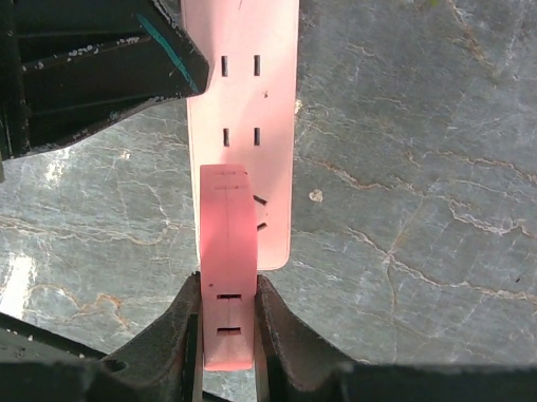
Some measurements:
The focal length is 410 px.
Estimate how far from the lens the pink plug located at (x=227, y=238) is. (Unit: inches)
4.6in
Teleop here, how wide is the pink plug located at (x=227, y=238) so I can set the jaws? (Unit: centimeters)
1.6cm
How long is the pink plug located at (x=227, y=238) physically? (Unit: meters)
0.070m
